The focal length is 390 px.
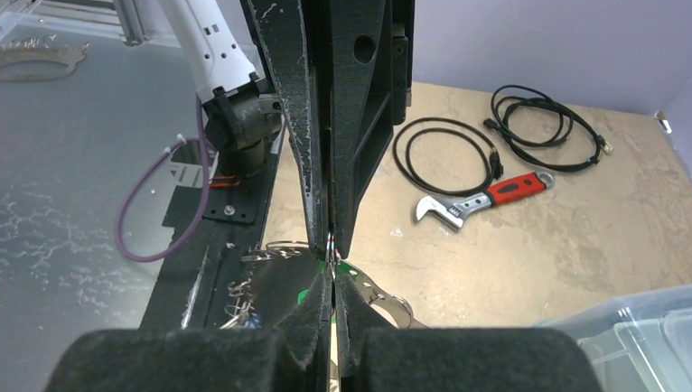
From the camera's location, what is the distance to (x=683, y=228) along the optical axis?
0.623 m

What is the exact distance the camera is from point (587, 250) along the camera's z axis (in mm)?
573

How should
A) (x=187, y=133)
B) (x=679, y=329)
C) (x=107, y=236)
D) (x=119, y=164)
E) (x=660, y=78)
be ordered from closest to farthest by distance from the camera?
(x=679, y=329), (x=107, y=236), (x=119, y=164), (x=187, y=133), (x=660, y=78)

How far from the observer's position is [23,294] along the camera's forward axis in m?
0.430

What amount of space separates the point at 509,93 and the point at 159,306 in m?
0.698

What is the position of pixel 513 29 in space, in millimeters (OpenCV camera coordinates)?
(290, -289, 681)

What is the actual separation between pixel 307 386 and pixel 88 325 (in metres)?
0.480

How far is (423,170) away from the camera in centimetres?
62.1

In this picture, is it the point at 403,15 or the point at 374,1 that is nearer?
the point at 374,1

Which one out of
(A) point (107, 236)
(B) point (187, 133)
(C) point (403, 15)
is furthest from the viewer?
(B) point (187, 133)

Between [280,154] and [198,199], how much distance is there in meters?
0.143

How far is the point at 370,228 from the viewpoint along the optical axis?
1.794 ft

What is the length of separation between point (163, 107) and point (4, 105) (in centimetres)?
23.1

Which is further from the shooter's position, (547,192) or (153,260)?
(547,192)

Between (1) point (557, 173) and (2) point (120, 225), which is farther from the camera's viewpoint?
(1) point (557, 173)

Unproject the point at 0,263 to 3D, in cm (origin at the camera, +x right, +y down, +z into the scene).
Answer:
(-40.3, 7.9, 44.5)

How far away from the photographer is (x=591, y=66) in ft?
2.403

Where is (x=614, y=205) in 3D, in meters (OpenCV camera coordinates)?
(0.432, 0.015, 0.631)

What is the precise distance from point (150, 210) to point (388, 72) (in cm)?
44.4

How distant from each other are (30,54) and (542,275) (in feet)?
2.883

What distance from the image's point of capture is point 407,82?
19.0 centimetres

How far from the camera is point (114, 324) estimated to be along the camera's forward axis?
0.425 m

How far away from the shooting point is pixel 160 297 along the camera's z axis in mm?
448
